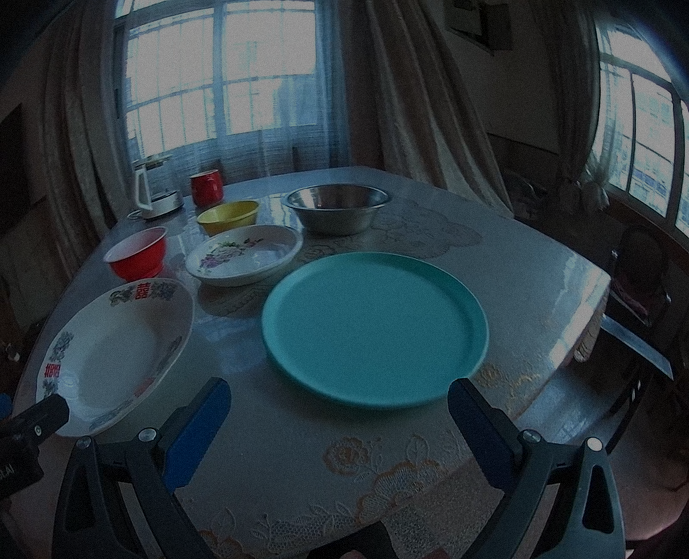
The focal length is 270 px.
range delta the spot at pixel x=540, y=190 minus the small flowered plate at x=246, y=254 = 44.9 in
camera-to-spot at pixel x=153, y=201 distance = 21.3 in
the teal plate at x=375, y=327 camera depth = 8.9 in
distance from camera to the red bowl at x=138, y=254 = 10.7 in
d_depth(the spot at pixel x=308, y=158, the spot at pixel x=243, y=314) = 34.4 in
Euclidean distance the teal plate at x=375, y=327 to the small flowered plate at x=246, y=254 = 8.5 in
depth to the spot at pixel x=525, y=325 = 8.8 in
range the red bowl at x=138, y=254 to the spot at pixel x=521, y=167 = 101.2 in
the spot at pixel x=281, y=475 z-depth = 5.1 in
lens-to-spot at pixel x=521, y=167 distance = 66.1 in
